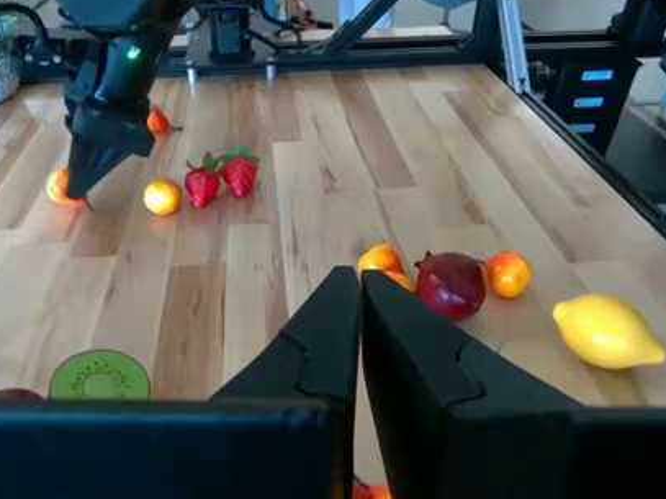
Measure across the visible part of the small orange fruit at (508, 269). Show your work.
Actual size: about 3.2 cm
Edge pixels: (508, 251), (508, 296)
Size in the image = 296 - 251 = 45 px
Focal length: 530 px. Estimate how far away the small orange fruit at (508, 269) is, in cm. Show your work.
Distance = focal length * actual size / size in the image = 530 * 3.2 / 45 = 37.7 cm
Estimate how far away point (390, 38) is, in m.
0.787
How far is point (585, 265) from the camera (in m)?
0.409
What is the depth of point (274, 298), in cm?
38.4
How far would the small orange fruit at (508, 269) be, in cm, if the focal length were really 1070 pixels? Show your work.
Distance = focal length * actual size / size in the image = 1070 * 3.2 / 45 = 76.1 cm
